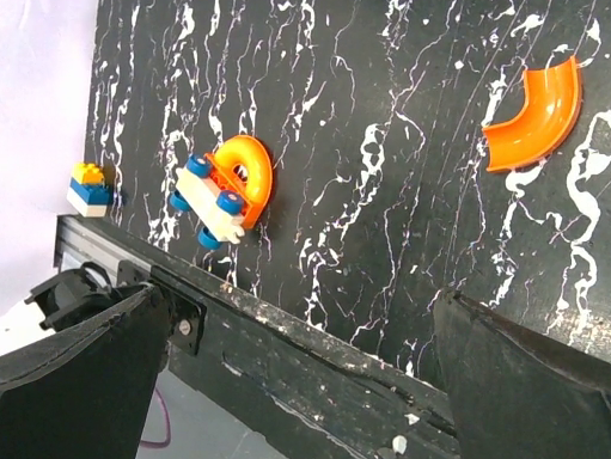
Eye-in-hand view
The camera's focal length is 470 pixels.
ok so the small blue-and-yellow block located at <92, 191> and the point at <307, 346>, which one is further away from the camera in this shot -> the small blue-and-yellow block located at <92, 191>
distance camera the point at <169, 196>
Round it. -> 61 centimeters
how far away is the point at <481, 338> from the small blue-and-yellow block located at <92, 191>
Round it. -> 70 centimeters
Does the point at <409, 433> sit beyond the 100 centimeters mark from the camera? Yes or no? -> no
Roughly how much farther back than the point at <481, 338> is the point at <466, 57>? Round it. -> 26 centimeters
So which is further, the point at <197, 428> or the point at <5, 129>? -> the point at <5, 129>
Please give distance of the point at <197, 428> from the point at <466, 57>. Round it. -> 52 centimeters
